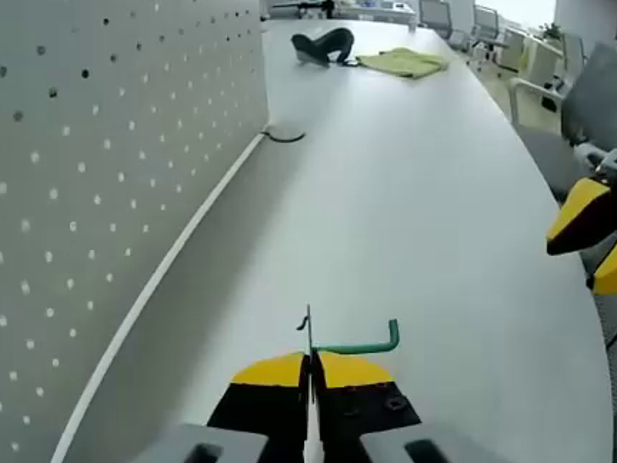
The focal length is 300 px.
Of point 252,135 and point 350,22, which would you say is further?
point 350,22

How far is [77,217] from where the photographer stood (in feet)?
0.482

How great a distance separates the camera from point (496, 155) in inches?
14.77

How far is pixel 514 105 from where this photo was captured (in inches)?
39.30

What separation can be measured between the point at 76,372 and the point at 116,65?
212mm

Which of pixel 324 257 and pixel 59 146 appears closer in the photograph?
pixel 59 146

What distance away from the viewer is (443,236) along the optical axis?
0.270 metres

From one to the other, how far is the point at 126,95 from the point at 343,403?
211mm

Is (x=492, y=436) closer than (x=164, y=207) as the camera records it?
Yes

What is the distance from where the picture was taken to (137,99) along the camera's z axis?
17.4 centimetres

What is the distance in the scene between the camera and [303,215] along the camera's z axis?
11.62 inches

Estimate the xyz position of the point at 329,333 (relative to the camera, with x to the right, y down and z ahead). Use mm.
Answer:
(15, 73, 208)

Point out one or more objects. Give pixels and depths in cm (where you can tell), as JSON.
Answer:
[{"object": "green hook", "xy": [362, 349]}, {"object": "yellow-green cloth", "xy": [404, 63], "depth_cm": 67.4}, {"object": "tall white pegboard", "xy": [56, 147], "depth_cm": 12.0}, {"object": "white table", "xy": [442, 205], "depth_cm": 30.2}]

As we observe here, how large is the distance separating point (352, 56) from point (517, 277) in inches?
29.33

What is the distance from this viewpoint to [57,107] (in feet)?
0.369

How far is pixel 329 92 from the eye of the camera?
20.92 inches

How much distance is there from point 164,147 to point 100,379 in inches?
7.62

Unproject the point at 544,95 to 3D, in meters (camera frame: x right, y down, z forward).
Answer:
(1.014, -0.556, 0.891)
